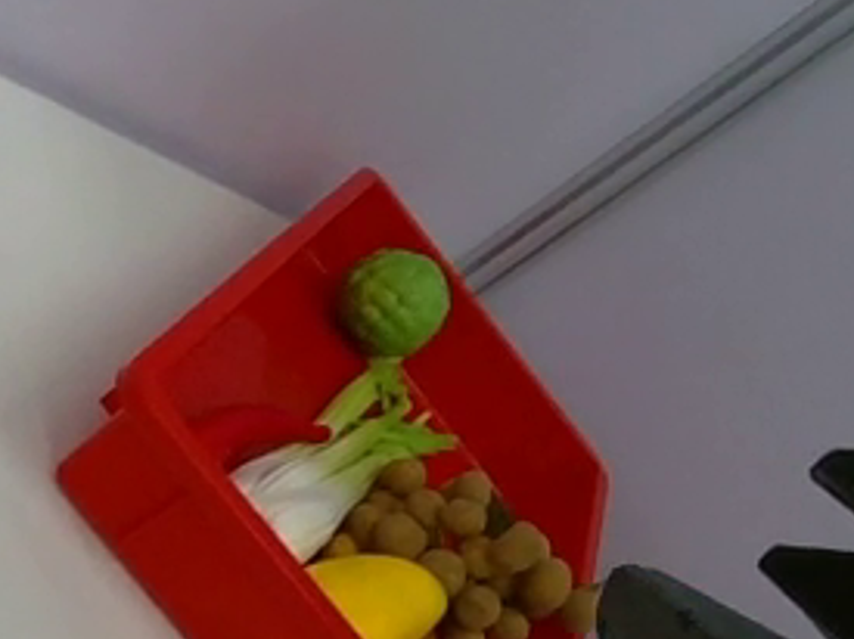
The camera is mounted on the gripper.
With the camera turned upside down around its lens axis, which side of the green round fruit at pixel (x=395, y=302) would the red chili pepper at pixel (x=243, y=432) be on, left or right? right
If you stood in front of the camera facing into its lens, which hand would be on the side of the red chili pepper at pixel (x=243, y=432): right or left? right
